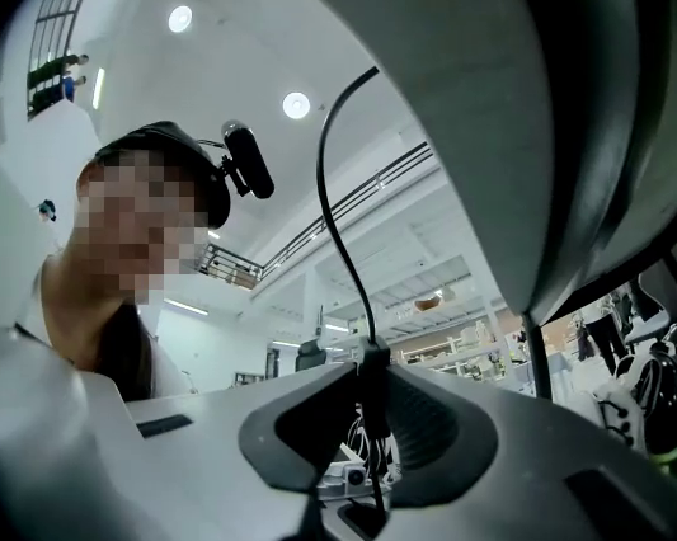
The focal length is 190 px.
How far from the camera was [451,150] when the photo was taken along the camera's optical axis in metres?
0.083

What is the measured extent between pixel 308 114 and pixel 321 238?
2962 millimetres

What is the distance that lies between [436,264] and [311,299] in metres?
1.818

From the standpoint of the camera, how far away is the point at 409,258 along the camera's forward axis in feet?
11.061

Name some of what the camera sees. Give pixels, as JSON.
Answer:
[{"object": "cord", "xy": [323, 194]}, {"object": "thicker black inline switch", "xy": [371, 391]}]

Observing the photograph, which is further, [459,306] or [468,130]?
[459,306]

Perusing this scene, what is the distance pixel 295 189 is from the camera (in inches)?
205.36

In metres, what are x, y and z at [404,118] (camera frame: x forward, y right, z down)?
(3.431, 1.330, -3.369)

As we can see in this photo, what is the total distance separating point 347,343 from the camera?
89.11 inches

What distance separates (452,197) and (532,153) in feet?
7.660

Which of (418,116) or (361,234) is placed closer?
(418,116)

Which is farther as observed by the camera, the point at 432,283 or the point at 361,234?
the point at 361,234

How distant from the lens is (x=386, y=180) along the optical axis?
2985mm

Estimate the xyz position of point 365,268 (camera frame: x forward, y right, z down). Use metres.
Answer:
(3.622, 0.503, -0.038)

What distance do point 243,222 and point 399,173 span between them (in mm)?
5315

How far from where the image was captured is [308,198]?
5.464m

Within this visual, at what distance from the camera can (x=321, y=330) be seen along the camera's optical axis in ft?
8.154

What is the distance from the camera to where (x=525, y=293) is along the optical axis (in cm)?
25.4
